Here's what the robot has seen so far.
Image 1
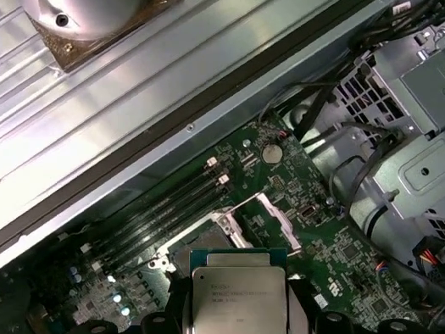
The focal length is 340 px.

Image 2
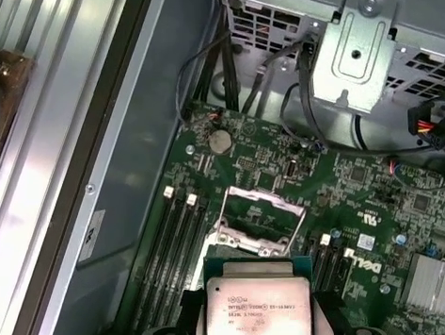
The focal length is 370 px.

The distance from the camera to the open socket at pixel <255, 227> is 12.7 inches.
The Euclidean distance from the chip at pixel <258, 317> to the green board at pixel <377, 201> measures 8.2 inches.
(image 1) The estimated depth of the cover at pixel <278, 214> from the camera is 11.1 inches.
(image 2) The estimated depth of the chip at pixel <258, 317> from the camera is 5.8 inches.
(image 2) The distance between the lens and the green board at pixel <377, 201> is 12.4 inches.
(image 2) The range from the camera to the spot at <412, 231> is 12.3 inches.
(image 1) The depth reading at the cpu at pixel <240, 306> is 5.8 inches.
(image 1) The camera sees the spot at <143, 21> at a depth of 14.7 inches.
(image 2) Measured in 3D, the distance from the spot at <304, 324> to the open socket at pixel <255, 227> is 7.0 inches.
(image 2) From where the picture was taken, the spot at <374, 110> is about 13.2 inches away.
